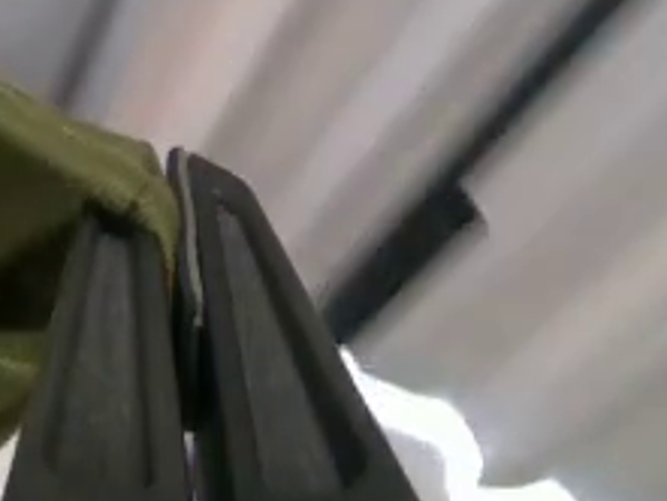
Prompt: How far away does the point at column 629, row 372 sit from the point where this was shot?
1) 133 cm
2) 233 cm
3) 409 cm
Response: 1

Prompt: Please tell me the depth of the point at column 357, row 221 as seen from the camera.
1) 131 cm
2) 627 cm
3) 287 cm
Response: 1

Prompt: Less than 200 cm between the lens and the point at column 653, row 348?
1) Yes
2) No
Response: 1

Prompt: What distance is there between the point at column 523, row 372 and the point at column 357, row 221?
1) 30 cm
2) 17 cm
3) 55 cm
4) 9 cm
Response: 1

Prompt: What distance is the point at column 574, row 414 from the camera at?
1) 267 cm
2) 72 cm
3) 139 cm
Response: 3

